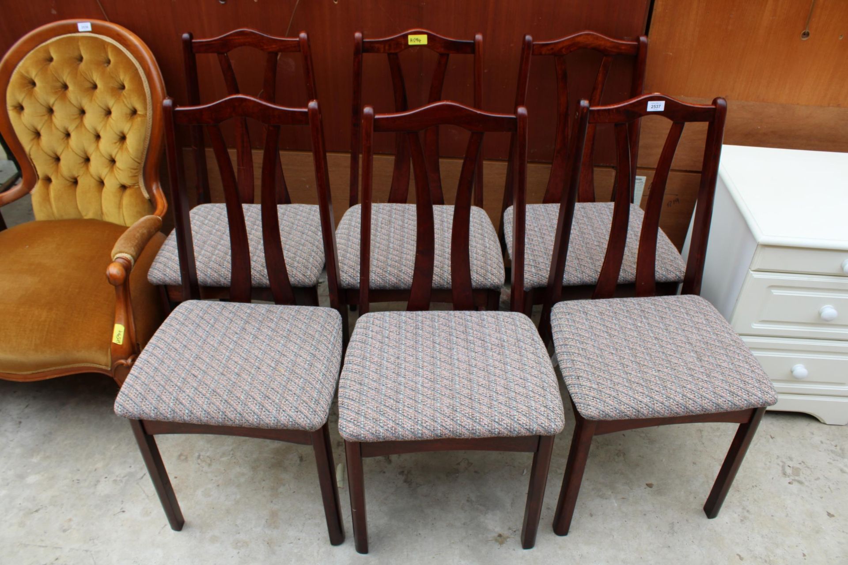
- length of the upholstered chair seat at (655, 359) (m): 0.48
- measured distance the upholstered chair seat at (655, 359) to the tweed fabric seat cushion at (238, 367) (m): 0.91
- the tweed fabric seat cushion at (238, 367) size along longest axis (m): 0.47
